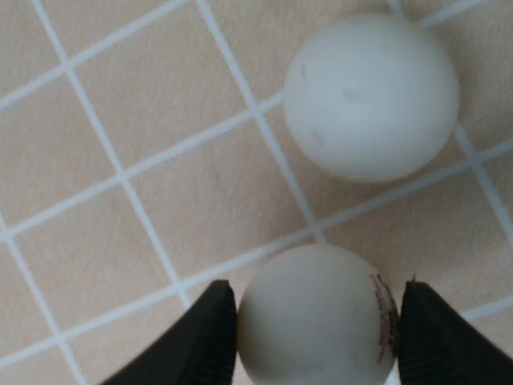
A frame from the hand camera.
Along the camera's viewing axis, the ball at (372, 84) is 94 mm out.
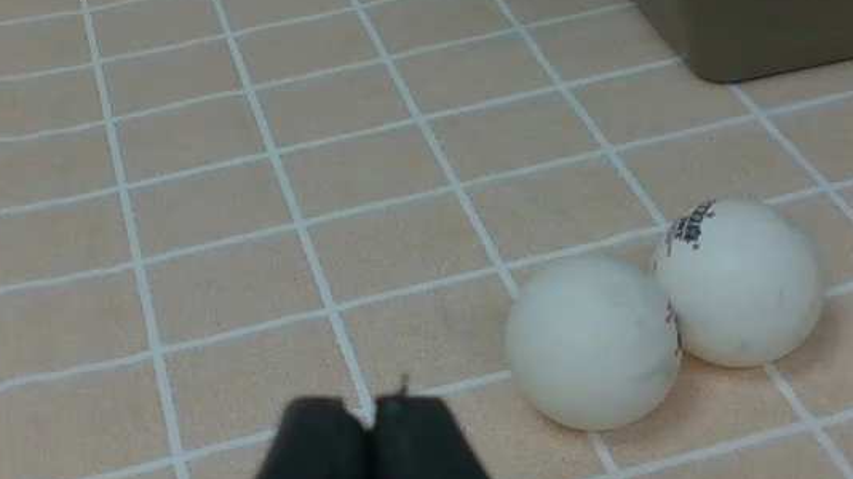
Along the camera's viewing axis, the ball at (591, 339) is 314 mm out.
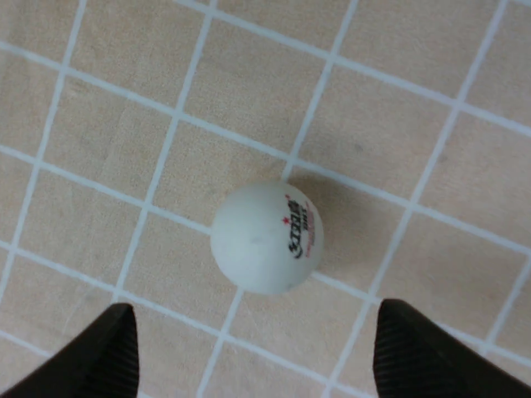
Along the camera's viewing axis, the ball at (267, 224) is 160 mm out.
